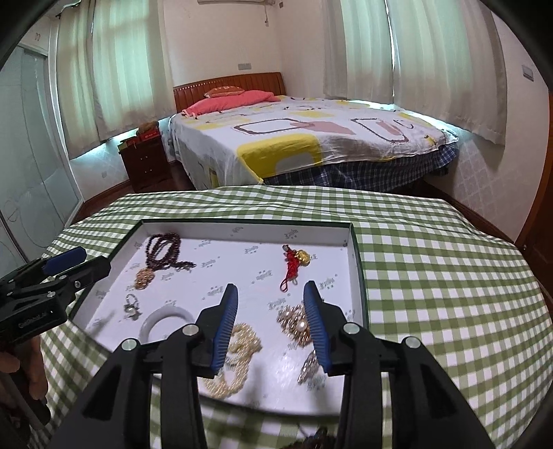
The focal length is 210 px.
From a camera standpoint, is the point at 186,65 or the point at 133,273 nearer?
the point at 133,273

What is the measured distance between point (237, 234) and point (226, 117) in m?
1.06

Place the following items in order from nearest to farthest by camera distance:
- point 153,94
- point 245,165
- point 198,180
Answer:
point 245,165, point 198,180, point 153,94

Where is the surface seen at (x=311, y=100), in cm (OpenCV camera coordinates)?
(34.9, -121.8, 179.8)

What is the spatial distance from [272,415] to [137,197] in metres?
0.63

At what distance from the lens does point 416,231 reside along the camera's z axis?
274 millimetres

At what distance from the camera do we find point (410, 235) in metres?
0.27

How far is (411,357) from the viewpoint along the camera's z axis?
0.05 meters

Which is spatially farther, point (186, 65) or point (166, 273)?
point (186, 65)

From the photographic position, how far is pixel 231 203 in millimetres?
410

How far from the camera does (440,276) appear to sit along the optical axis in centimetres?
21.1

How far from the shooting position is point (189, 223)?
295 millimetres

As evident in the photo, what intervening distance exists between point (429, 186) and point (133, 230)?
5.783ft

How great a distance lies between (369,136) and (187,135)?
2.989ft

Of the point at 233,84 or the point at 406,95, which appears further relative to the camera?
the point at 233,84

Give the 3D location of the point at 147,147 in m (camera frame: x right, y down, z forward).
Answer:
(-1.242, -0.779, 1.700)

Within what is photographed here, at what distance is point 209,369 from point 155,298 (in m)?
0.21

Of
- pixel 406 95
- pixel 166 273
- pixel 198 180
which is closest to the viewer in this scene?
pixel 166 273

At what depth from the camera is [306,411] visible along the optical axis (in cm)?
11.9

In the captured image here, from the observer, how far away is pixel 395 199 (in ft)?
1.31

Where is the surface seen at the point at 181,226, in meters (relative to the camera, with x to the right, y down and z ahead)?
(-0.144, 0.002, 0.301)

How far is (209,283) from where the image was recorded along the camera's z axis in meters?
0.24

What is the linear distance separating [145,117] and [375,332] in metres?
2.52
